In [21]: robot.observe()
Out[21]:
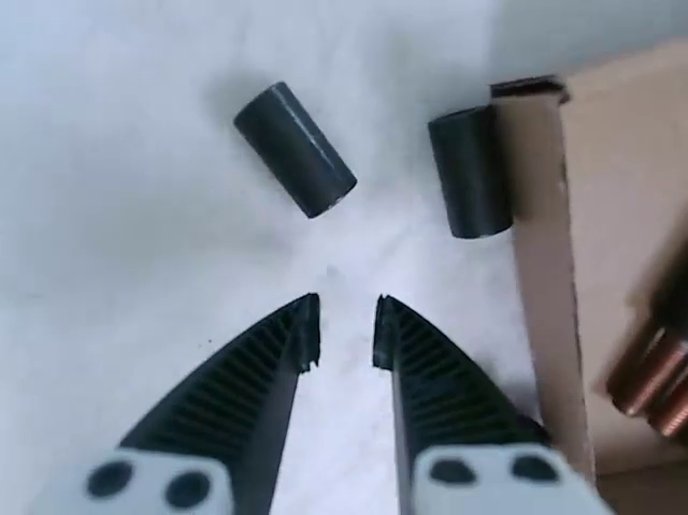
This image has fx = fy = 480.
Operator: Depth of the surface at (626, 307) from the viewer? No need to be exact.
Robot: The surface at (626, 307) has a depth from the camera of 167 millimeters.
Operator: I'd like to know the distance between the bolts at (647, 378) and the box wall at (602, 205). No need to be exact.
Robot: As the crow flies, the bolts at (647, 378) to the box wall at (602, 205) is 62 millimeters.
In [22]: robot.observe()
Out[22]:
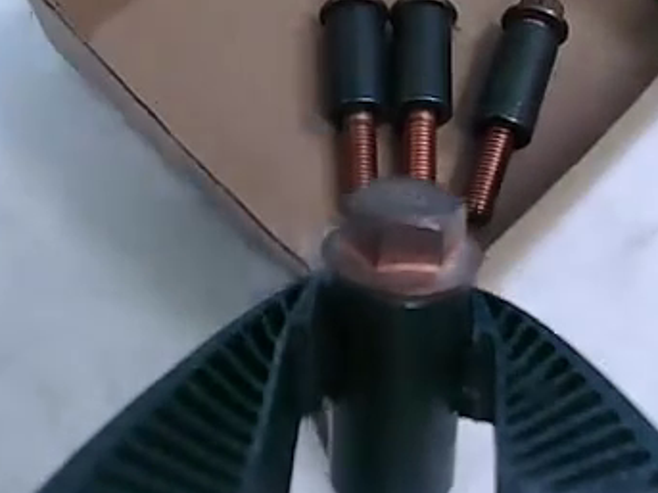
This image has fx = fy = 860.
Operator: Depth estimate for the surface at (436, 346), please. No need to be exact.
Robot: The surface at (436, 346) appears at a camera distance of 116 millimeters.
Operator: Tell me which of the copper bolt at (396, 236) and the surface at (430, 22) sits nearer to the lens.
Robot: From the camera's viewpoint, the closer of the copper bolt at (396, 236) and the surface at (430, 22) is the copper bolt at (396, 236).
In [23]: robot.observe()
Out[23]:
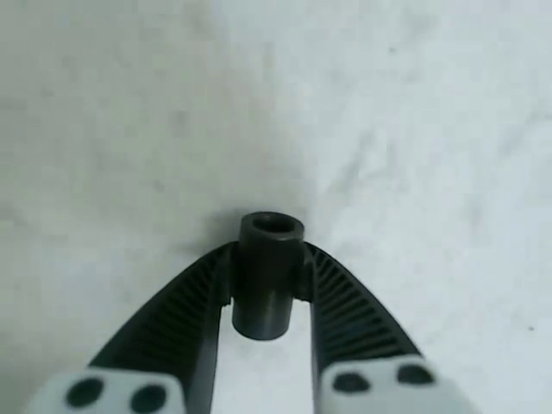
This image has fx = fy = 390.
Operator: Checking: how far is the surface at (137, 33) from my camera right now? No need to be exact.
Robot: From the viewpoint of this photo, the surface at (137, 33) is 115 millimeters away.
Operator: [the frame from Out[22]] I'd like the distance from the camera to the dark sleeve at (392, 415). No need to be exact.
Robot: Seen from the camera, the dark sleeve at (392, 415) lies at a depth of 121 millimeters.
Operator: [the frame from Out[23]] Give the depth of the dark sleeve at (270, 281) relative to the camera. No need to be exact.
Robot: The dark sleeve at (270, 281) lies at roughly 121 millimeters from the camera.
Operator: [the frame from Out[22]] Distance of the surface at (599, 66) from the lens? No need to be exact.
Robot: Measured from the camera, the surface at (599, 66) is 261 millimeters away.
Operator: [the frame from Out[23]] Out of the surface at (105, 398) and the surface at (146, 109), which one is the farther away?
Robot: Of the surface at (105, 398) and the surface at (146, 109), the camera is farther from the surface at (146, 109).
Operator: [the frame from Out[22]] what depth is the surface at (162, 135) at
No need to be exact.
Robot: The camera depth at the surface at (162, 135) is 225 millimeters.
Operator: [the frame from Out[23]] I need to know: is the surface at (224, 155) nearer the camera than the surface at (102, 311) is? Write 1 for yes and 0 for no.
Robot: 1
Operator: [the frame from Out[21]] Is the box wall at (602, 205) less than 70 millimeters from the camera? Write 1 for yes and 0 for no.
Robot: 0
